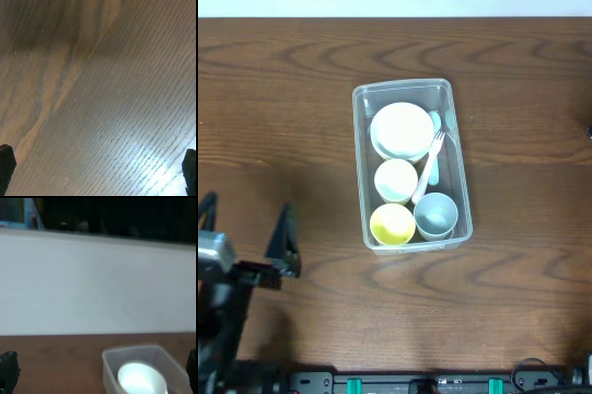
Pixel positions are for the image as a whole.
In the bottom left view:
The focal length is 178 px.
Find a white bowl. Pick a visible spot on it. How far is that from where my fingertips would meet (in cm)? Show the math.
Where the fingertips would meet: at (97, 359), depth ≈ 9.5 cm
White bowl: at (140, 377), depth ≈ 47.0 cm
Ahead = object depth - fingertip depth = 47.0 - 9.5 = 37.5 cm
Right of the fingertips ≈ 11.0 cm
Down from the fingertips ≈ 18.4 cm
Distance = √(ahead² + right² + down²) = √(37.5² + 11.0² + 18.4²) = 43.2 cm
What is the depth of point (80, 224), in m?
0.571
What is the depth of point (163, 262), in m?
0.646
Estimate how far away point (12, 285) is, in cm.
58.2
